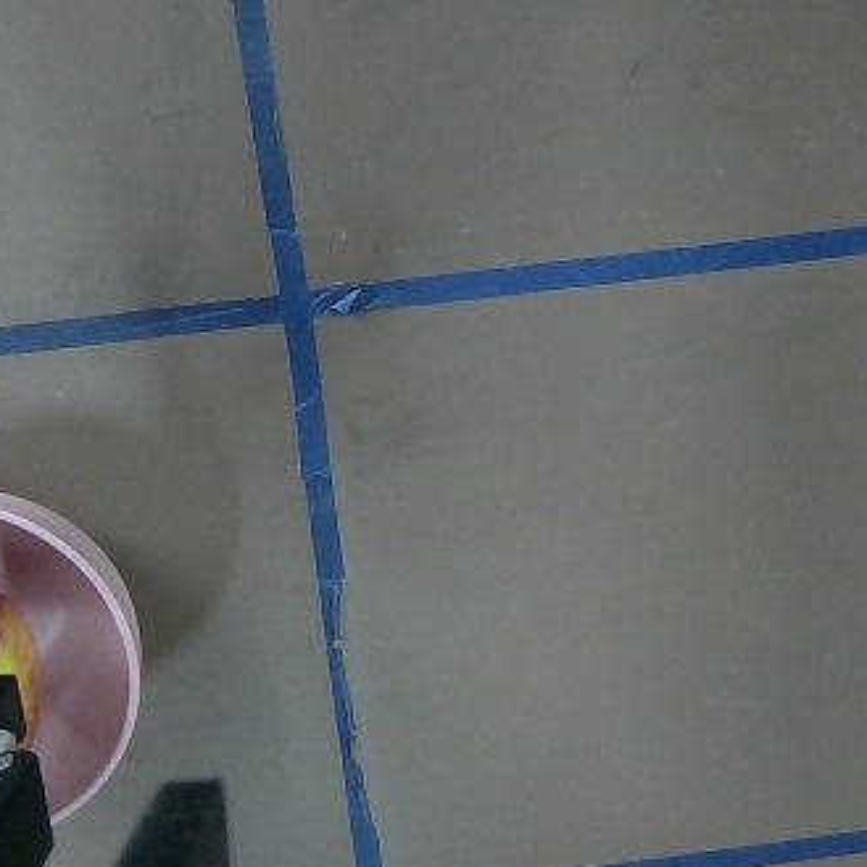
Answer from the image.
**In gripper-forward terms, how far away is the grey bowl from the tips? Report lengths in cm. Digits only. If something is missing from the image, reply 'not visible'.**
not visible

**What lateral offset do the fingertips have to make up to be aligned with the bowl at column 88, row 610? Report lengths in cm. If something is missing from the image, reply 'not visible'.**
left 15.6

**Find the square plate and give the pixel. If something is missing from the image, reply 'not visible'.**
not visible

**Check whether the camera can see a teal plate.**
no

